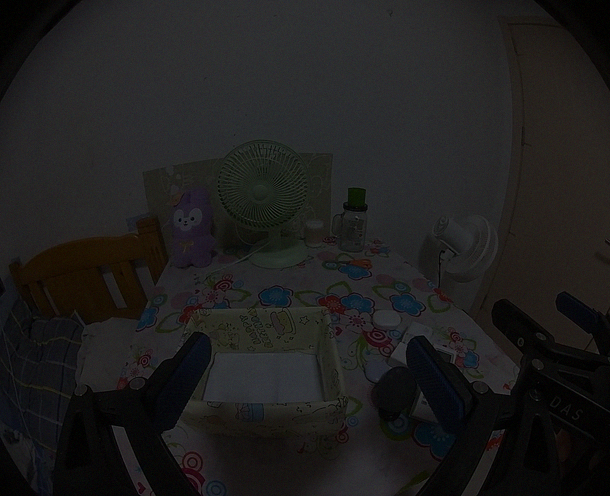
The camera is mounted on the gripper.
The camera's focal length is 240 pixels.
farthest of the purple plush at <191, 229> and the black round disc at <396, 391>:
The purple plush
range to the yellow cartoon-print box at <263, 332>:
13.0 inches
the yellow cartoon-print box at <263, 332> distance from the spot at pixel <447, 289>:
47.4 inches
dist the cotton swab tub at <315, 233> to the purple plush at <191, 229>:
14.4 inches
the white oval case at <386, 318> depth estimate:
16.4 inches
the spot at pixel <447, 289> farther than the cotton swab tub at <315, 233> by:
17.9 inches
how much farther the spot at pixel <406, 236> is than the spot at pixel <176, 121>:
15.8 inches
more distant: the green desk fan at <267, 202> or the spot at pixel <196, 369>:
The green desk fan at <267, 202>
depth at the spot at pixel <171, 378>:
2.8 inches
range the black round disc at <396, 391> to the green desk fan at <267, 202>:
17.0 inches
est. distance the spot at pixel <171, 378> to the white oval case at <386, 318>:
15.8 inches
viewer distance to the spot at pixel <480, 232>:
28.3 inches
